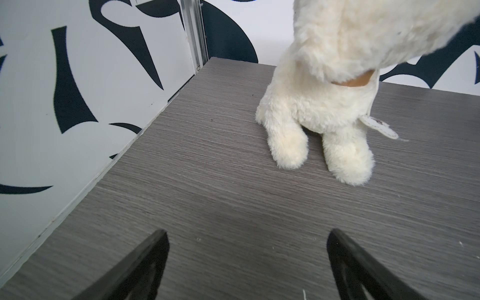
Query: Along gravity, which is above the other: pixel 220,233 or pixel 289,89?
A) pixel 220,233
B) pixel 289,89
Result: B
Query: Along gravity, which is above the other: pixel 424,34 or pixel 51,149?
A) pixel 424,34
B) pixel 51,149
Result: A
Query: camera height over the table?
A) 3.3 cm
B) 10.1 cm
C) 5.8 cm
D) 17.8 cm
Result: D
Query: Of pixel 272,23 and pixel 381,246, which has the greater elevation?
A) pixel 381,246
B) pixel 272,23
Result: B
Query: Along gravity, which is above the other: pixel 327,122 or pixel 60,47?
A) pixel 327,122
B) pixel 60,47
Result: B
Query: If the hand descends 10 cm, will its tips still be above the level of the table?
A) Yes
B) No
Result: B
